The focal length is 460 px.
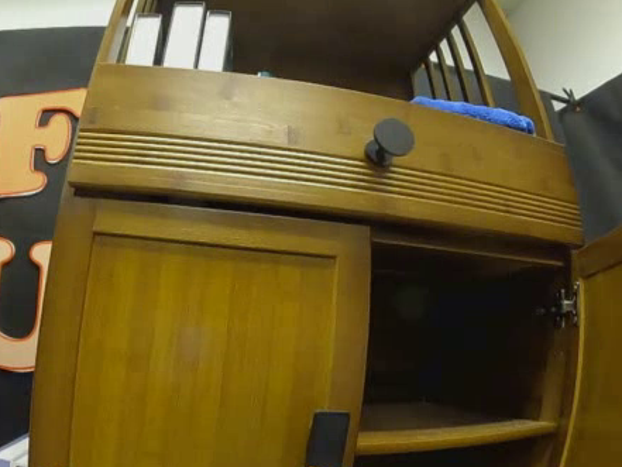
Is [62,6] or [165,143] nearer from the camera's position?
[165,143]

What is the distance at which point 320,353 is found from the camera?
37.2 centimetres

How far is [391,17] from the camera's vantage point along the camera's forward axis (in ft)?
2.669

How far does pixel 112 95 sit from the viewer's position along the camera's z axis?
380 mm

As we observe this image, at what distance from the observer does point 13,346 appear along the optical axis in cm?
72.3

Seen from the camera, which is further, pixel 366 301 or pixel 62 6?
pixel 62 6

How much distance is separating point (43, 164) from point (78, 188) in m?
0.621

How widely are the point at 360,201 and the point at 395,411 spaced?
1.190ft

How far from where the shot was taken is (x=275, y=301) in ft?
1.214

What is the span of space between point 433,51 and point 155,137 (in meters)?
0.749

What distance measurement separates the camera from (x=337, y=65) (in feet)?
3.108

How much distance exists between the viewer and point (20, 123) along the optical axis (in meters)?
0.841

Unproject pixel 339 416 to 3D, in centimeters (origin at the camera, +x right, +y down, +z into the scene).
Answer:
(2.8, 15.6, 32.0)

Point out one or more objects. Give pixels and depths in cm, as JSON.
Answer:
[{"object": "round knob", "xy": [388, 143], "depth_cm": 39.2}, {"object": "shelf", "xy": [447, 432], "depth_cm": 42.2}, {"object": "small white box", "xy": [6, 464], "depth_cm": 40.3}, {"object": "dark bar handle", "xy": [327, 442], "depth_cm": 31.3}, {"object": "blue cloth", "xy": [476, 112], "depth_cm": 52.4}, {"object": "wooden shoe cabinet", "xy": [327, 150], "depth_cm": 41.4}]

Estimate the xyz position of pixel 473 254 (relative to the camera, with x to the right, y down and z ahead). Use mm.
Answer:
(174, 23, 460)

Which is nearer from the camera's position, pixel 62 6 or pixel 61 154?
pixel 61 154

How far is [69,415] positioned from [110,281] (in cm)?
13.0

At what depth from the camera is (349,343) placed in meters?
0.382
